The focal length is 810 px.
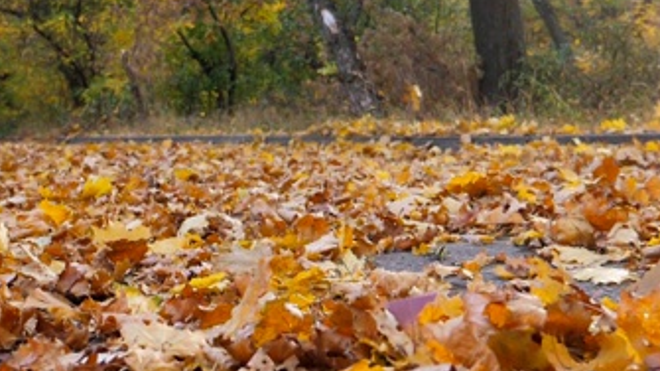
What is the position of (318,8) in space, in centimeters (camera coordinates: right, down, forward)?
(-18, -254, 1159)

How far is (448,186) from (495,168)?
2.36ft

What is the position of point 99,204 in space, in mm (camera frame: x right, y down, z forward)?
(-1074, 87, 3716)

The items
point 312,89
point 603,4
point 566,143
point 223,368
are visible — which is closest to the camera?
point 223,368

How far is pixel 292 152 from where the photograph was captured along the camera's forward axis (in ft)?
24.4

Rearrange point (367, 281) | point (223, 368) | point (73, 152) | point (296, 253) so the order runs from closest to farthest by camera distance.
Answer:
point (223, 368) → point (367, 281) → point (296, 253) → point (73, 152)

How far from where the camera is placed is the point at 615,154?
16.4ft

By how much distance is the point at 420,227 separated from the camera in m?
2.88

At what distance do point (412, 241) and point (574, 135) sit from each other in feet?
14.4

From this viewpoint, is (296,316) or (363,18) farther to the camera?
(363,18)

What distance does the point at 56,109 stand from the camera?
21.1 m

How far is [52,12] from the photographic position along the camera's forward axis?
19.4m

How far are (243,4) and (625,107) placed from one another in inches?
405

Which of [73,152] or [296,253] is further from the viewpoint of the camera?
[73,152]

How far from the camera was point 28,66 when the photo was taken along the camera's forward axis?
2052cm

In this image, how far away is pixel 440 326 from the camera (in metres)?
1.27

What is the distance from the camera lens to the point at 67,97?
22163 mm

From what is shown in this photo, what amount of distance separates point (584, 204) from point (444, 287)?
1.13 meters

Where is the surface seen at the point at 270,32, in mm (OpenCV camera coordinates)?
(-1424, -3664, 19272)

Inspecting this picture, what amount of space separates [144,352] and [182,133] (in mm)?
11425

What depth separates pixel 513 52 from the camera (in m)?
11.3

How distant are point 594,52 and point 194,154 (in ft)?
22.7
